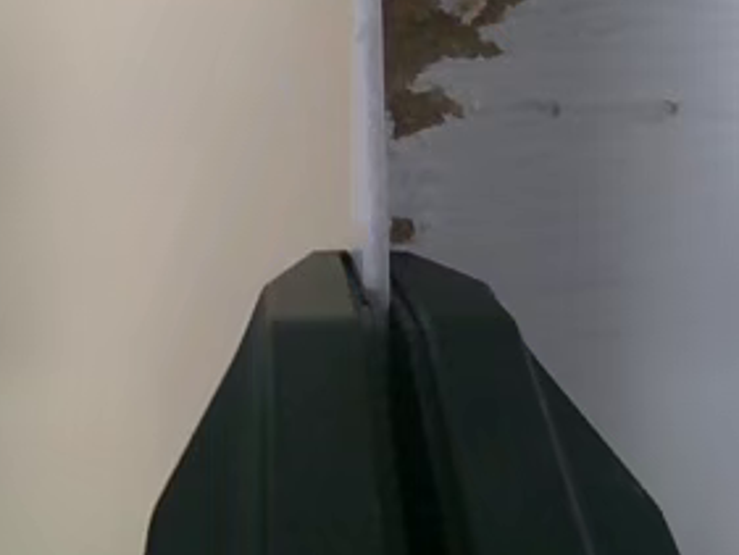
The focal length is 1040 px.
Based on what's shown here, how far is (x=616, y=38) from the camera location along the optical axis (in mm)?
170

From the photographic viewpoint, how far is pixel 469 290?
3.27 inches

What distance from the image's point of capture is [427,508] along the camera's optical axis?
0.068 m

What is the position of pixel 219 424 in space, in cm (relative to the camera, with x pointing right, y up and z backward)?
(-1.0, -1.0, -7.1)

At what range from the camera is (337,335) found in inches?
3.00

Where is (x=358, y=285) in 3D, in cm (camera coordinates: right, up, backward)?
(-0.1, -0.1, -8.7)

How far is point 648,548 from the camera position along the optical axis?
66mm

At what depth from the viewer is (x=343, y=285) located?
0.085 meters

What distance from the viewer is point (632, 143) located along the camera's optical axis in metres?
0.163

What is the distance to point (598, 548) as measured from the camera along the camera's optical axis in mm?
65

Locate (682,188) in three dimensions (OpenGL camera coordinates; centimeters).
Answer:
(4.6, 1.4, -15.9)

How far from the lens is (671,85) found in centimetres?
16.4
